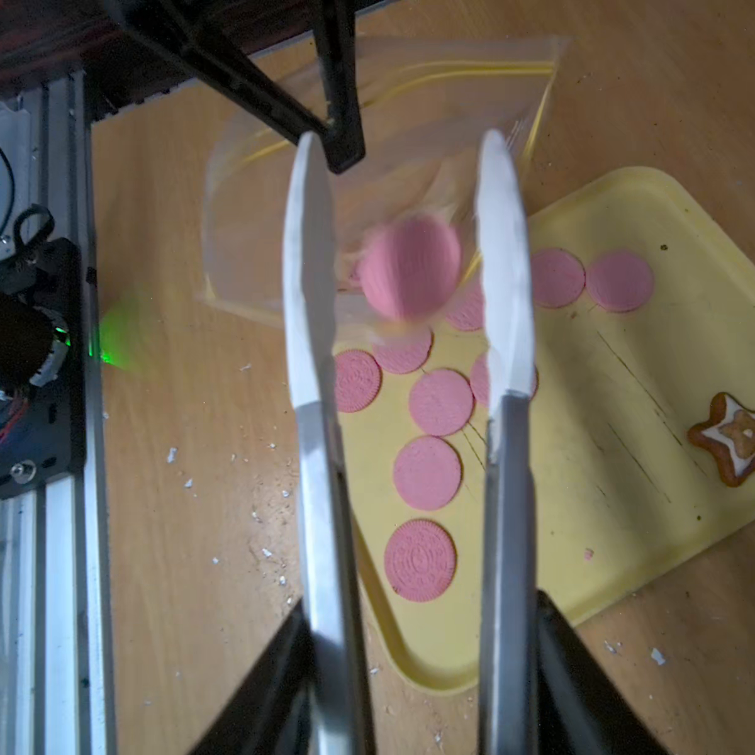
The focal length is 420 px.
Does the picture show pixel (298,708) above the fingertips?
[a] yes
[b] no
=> [b] no
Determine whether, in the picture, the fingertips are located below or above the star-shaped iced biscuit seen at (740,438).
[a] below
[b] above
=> [a] below
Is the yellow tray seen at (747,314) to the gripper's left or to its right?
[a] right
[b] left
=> [a] right
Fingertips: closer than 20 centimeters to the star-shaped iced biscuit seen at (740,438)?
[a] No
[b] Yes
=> [a] No
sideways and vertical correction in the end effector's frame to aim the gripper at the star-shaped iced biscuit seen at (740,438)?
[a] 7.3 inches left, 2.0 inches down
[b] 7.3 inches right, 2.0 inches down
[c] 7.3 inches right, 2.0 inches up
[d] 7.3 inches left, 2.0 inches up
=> [b] 7.3 inches right, 2.0 inches down
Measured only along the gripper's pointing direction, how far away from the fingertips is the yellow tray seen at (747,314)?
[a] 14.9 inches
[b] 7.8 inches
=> [b] 7.8 inches
